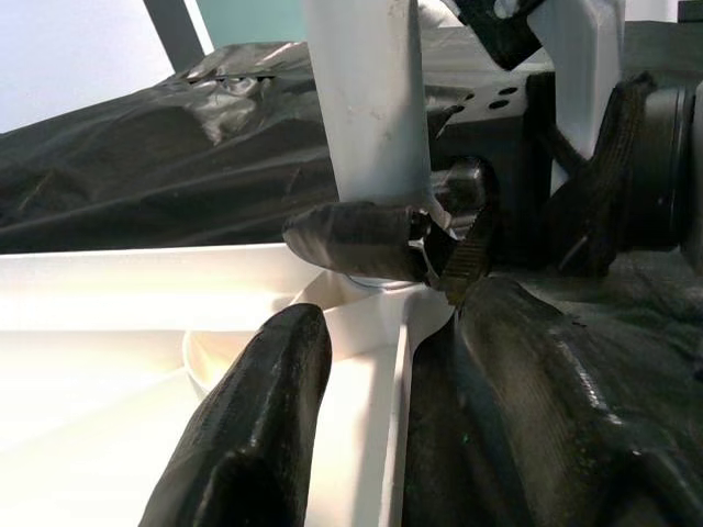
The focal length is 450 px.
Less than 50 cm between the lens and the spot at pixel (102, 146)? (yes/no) Yes.
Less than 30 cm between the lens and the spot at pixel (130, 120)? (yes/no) No.
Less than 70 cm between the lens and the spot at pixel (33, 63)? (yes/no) Yes.
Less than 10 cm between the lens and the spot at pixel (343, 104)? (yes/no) No.
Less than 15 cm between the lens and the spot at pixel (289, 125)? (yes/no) No.
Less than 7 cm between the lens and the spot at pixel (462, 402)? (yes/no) No.
